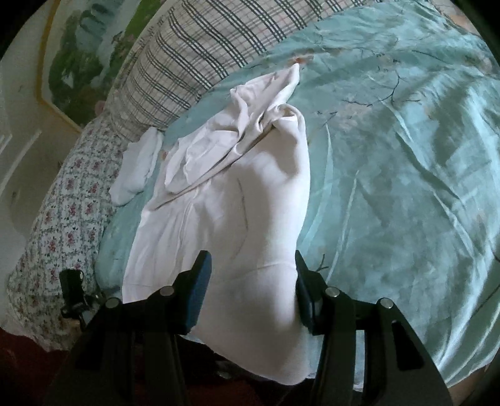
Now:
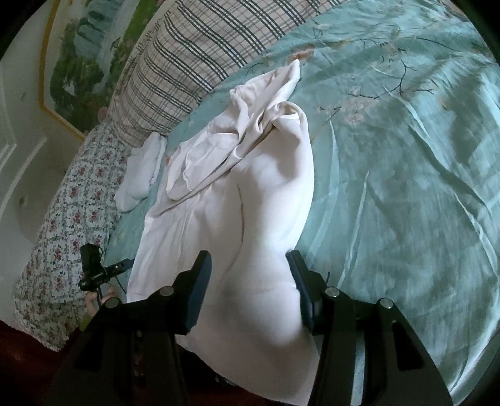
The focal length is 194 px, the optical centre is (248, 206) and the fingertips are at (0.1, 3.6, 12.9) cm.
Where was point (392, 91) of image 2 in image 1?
[384, 99]
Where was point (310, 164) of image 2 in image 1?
[307, 162]
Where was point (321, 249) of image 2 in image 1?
[316, 235]
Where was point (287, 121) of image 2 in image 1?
[287, 122]
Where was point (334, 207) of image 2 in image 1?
[328, 200]
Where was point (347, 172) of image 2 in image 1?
[340, 170]
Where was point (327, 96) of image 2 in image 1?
[324, 101]
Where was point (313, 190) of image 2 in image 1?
[310, 185]
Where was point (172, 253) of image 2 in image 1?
[170, 246]
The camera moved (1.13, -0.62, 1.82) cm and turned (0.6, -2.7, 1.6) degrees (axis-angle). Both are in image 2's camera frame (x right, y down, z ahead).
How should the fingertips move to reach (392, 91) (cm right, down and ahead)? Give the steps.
In image 1: (384, 99)
Lens distortion: too large to triangulate
Depth ~ 11.2 cm
Right of the camera ~ 12.9 cm
Down from the camera ~ -10.3 cm
From the fingertips = (right, down, depth) - fingertips = (12.9, -10.3, 11.2) - (0.1, 3.6, 12.9) = (12.8, -13.9, -1.7) cm
Between the fingers? no
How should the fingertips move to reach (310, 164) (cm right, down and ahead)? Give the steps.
In image 1: (307, 162)
Lens distortion: small
Without the rotation = (307, 162) rotated by (-0.6, 2.7, -1.6) degrees = (316, 162)
Parallax in x = 316 - 310 = 6 px, too small to triangulate
Depth ~ 14.5 cm
Right of the camera ~ 5.0 cm
Down from the camera ~ -3.4 cm
From the fingertips = (right, down, depth) - fingertips = (5.0, -3.4, 14.5) - (0.1, 3.6, 12.9) = (4.9, -7.0, 1.6) cm
Between the fingers? no
